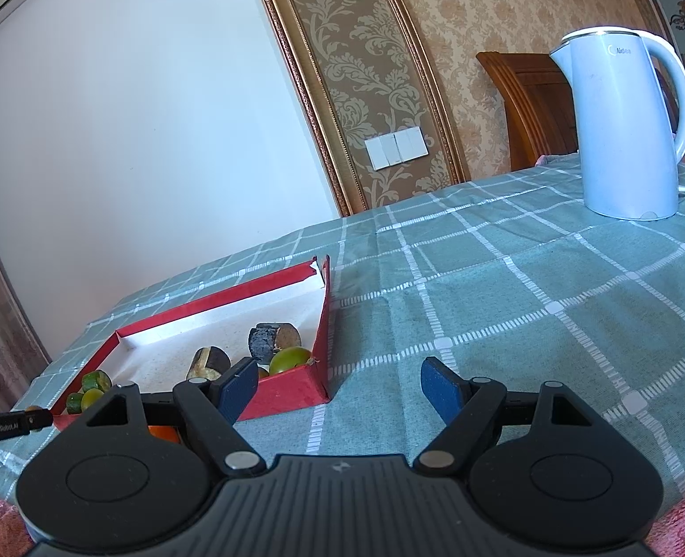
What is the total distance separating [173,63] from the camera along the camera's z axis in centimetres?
74.1

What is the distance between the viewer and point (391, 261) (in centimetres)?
39.3

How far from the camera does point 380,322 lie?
27.8 cm

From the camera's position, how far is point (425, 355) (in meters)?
0.220

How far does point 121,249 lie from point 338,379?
945mm

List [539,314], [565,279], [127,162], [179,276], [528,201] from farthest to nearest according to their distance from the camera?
[127,162] → [179,276] → [528,201] → [565,279] → [539,314]

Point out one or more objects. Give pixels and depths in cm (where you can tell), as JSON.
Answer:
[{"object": "box", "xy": [319, 365], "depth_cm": 21.2}, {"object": "white electric kettle", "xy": [627, 121]}]

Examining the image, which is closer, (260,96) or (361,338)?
(361,338)

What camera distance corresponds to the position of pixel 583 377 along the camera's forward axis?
0.481 feet

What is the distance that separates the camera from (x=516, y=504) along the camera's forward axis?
0.135ft

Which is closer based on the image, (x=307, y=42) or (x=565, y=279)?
(x=565, y=279)

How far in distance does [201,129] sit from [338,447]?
930 mm

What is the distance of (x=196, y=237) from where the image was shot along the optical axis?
909 millimetres

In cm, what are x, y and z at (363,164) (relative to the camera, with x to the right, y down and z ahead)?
(5.7, -31.0, 86.9)

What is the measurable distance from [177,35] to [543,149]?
120.0cm

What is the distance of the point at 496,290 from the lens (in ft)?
0.860

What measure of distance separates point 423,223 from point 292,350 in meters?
0.333

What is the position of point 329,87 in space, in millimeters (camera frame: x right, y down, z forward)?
(-35, -512, 787)
